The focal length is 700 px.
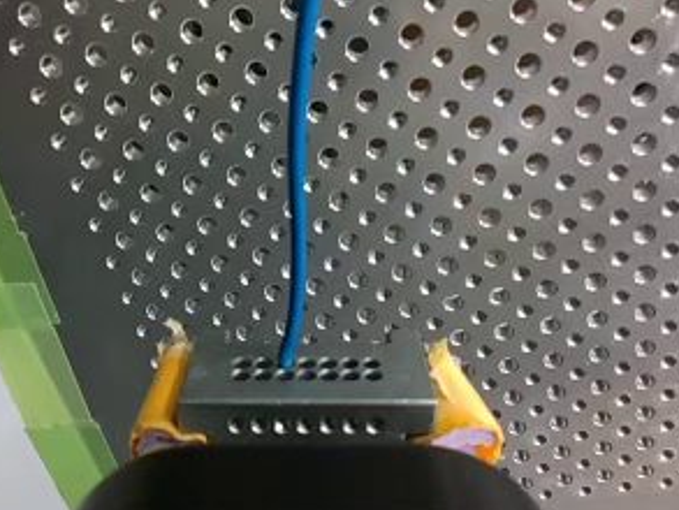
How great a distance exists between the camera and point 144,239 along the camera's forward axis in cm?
31.2

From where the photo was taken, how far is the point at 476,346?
334 mm

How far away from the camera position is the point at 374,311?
0.33 m

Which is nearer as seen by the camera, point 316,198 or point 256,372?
point 256,372

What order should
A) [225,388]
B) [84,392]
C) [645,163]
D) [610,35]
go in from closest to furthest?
[225,388]
[610,35]
[645,163]
[84,392]

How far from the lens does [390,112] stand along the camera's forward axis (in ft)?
0.92

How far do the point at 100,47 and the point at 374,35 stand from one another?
0.350 ft

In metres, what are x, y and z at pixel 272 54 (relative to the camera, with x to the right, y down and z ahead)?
(-0.026, -0.077, 0.269)

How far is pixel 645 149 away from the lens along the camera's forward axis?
0.937ft

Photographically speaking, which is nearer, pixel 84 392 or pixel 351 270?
pixel 351 270

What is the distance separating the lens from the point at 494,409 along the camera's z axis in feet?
1.16

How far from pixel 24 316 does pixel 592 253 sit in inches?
10.52

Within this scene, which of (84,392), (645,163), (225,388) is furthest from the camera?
(84,392)

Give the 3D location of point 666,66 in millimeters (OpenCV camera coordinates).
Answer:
(120, -69, 269)

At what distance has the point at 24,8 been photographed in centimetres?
26.4

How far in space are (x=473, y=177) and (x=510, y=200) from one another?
1.9 cm

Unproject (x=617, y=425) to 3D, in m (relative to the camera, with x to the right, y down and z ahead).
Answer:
(0.137, 0.084, 0.354)

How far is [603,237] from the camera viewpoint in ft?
1.00

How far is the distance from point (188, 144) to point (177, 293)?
7.5 centimetres

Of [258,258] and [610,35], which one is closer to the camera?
[610,35]

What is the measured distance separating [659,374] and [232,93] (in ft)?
0.77

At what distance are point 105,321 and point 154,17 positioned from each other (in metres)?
0.15

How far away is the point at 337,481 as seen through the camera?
0.253 ft
